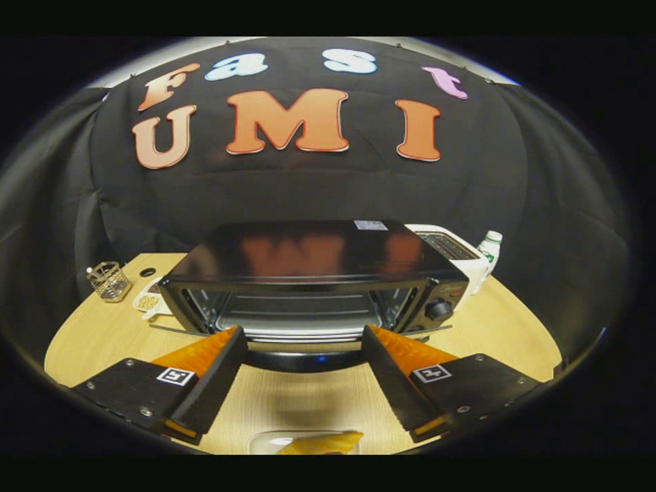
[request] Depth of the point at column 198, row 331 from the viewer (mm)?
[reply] 258 mm.
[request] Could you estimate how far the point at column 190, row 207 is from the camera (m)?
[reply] 0.70 m.
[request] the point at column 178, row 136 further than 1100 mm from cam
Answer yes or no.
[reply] No.
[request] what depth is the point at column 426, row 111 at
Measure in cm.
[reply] 57 cm.
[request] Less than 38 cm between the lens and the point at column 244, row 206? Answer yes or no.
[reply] No.
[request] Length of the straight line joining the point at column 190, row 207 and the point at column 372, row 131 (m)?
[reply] 0.70 m.
